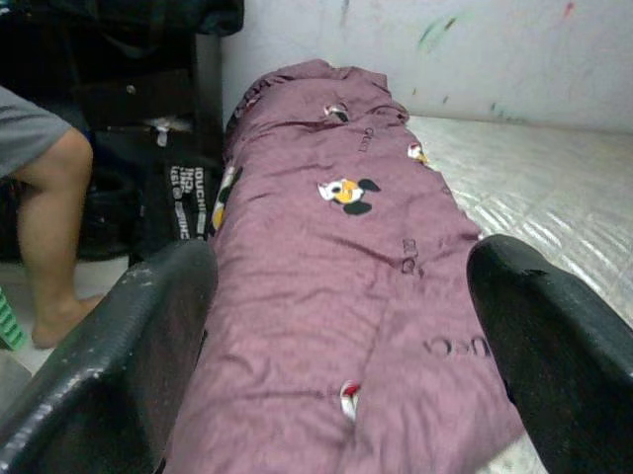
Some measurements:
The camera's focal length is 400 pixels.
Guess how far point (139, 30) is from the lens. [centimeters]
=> 89.6 centimetres
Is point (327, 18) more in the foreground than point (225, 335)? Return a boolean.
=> False
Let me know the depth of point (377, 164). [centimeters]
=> 93.9 centimetres
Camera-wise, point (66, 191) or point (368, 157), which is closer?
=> Point (66, 191)
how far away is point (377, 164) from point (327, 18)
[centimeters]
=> 64.1 centimetres
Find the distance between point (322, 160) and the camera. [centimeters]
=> 92.3 centimetres
